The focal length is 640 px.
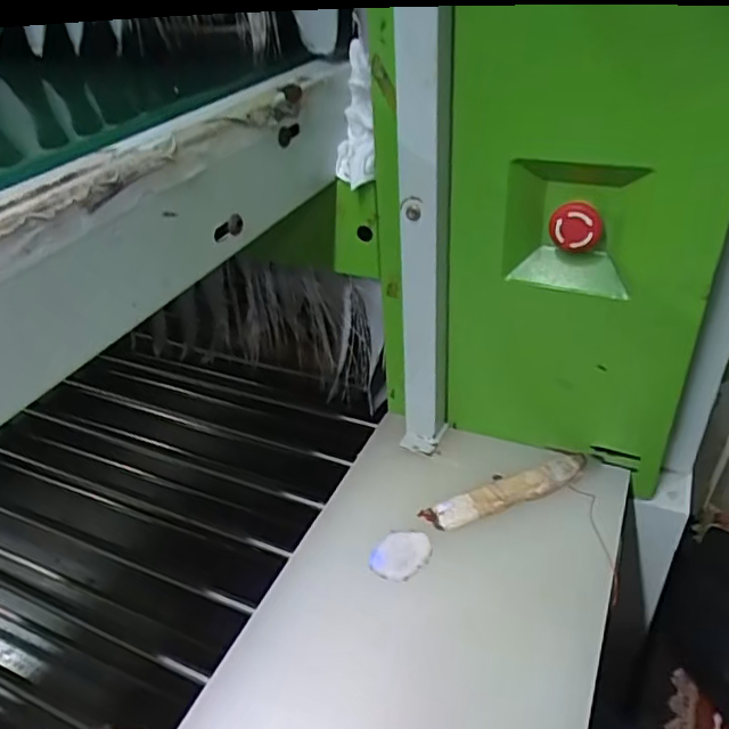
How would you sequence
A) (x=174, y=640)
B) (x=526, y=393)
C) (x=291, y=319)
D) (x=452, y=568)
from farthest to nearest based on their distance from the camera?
(x=174, y=640), (x=291, y=319), (x=526, y=393), (x=452, y=568)

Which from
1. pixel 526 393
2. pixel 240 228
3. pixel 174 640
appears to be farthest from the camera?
pixel 174 640

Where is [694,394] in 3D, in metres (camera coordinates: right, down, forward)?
(0.285, 0.026, 0.552)

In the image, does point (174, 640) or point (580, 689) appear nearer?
point (580, 689)

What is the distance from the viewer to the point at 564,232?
18.97 inches

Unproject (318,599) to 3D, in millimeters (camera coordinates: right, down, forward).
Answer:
(-35, 177, 481)

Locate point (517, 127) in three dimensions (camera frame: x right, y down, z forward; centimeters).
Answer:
(9.6, -14.9, 40.0)

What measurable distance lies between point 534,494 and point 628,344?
5.81 inches

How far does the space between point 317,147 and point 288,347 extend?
243 mm

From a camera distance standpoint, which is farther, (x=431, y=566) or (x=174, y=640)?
(x=174, y=640)

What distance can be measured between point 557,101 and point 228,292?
433 millimetres

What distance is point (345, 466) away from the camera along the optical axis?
68.0 centimetres

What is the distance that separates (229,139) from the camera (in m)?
0.40

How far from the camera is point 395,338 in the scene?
0.60 m

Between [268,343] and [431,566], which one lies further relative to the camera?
[268,343]

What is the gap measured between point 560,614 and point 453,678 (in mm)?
91

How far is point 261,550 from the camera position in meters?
0.61

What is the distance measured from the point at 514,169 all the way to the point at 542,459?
25.6 centimetres

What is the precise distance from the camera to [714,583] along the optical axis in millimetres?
627

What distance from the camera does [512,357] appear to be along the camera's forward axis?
1.861 feet

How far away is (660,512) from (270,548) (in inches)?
14.21

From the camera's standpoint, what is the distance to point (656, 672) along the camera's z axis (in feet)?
2.19

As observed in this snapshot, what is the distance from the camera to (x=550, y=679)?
1.419 ft
